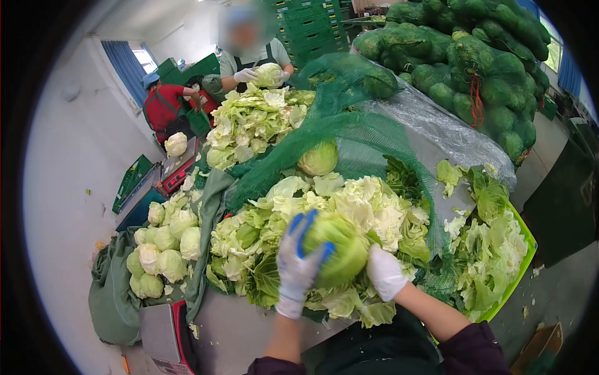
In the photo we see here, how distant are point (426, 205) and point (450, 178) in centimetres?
15.8

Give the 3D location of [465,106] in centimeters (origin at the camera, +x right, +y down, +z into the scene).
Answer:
(65.5, -40.0, 57.7)

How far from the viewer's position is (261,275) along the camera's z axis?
47.6cm

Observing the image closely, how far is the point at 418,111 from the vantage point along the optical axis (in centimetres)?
75.4

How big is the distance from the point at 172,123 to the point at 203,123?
441 millimetres

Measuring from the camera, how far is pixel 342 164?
26.54 inches

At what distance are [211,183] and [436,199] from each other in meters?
0.805

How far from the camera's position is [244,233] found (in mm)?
543

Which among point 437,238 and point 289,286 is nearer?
point 289,286

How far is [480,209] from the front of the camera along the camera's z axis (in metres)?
0.439

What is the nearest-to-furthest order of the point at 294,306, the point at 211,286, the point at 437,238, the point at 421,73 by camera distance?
the point at 294,306
the point at 437,238
the point at 211,286
the point at 421,73

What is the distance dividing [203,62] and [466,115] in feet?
11.003

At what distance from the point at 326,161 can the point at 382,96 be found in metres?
0.553

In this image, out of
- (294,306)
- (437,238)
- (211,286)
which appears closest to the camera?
(294,306)

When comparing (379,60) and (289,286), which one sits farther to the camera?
(379,60)

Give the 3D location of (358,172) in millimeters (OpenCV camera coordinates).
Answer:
(150, -89, 675)

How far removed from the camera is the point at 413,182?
1.790ft

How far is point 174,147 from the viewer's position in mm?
845

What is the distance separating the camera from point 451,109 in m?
0.673

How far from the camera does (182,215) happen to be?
0.634 metres

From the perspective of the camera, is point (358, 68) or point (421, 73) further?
point (358, 68)

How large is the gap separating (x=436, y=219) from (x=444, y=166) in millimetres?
264

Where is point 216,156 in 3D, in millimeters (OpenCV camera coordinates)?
(-464, -189, 791)
